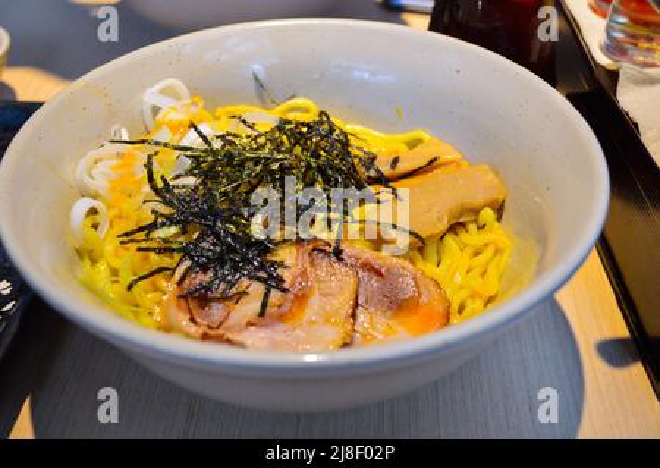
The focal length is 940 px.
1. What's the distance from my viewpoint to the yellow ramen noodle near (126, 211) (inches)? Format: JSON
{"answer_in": 12.9}
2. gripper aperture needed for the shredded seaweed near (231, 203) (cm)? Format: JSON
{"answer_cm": 9.0}
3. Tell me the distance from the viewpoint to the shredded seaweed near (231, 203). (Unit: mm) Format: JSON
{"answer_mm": 323}
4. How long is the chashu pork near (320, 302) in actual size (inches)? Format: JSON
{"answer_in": 3.4}
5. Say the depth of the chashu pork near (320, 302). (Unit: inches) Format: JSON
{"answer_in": 11.6}
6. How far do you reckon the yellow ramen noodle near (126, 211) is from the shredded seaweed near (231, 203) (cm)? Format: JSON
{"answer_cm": 3.7}
